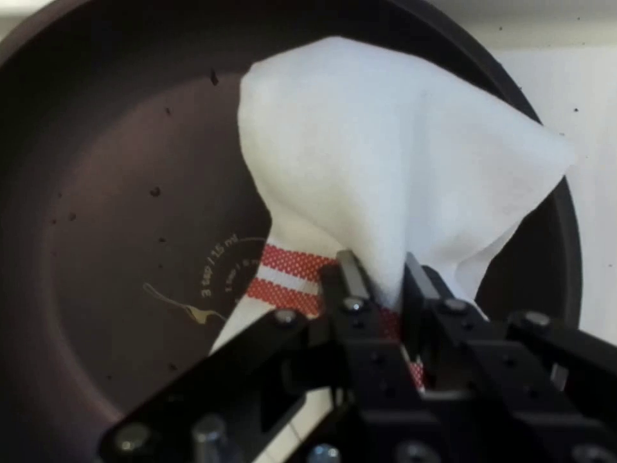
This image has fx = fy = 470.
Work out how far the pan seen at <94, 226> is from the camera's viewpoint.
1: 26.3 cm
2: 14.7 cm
1
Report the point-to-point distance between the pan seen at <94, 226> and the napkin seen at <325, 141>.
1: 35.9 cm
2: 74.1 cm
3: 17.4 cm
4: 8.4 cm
3
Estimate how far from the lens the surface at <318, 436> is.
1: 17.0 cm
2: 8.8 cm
2
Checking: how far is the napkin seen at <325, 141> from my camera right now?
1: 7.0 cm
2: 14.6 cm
2
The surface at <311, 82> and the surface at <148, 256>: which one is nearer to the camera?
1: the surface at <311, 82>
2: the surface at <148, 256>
1
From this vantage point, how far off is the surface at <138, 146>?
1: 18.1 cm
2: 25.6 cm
2
